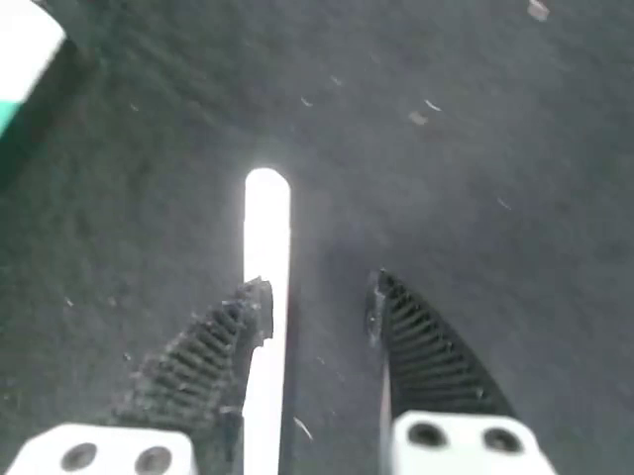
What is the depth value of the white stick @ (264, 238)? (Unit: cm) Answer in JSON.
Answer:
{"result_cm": 14.5}
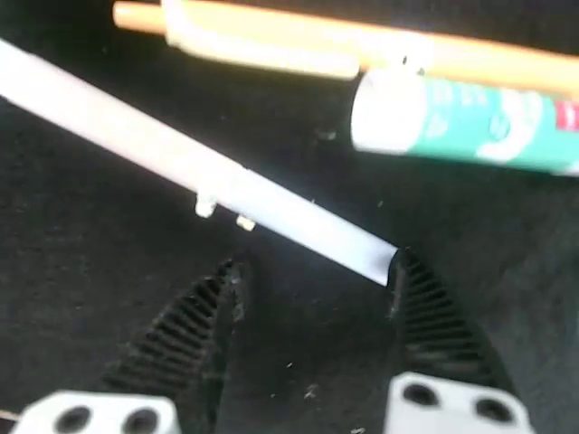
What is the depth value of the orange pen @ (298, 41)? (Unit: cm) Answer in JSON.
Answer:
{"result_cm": 11.2}
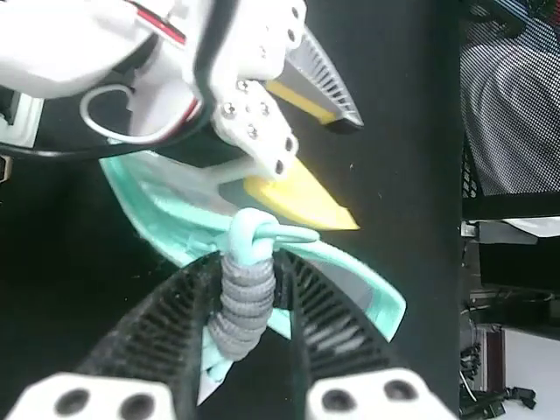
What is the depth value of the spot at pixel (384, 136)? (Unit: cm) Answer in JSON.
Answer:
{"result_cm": 47.0}
